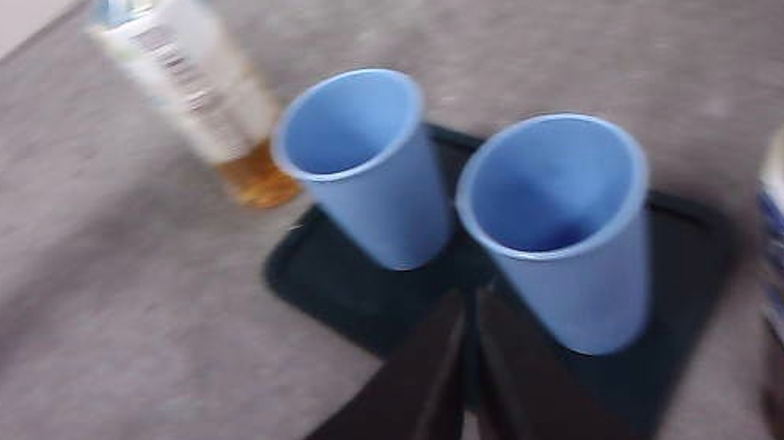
Which way do you shift the gripper sideways to narrow the gap between it and the bottle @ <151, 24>? -> Left.
As the camera sees it, how much left or right, up or down, and forward or back does the bottle @ <151, 24> need to travel to get to the tray @ <319, 272>? -> 8.1 centimetres to the right, then 15.0 centimetres down, then 6.1 centimetres forward.
